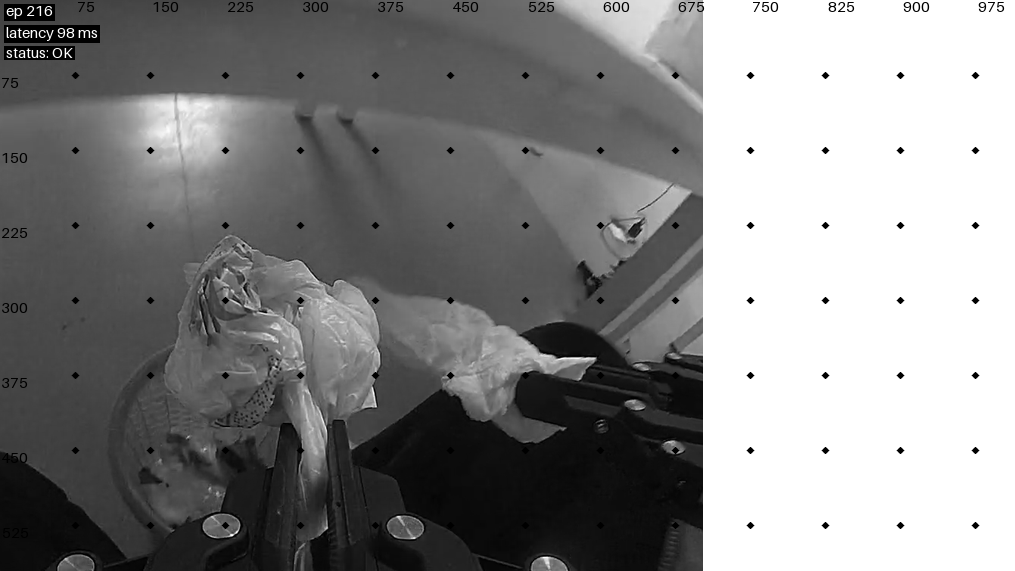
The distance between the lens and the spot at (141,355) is 75 cm.
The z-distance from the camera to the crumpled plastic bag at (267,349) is 11 cm.
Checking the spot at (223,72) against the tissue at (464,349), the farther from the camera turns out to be the tissue at (464,349).
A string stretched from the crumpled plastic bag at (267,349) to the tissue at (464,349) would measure 10 cm.
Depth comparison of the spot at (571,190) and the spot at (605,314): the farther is the spot at (571,190).
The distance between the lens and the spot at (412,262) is 115 cm.
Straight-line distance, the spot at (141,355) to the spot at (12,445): 28 cm.
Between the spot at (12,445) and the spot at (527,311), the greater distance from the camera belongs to the spot at (527,311).
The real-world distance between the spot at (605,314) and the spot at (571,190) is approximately 150 cm.
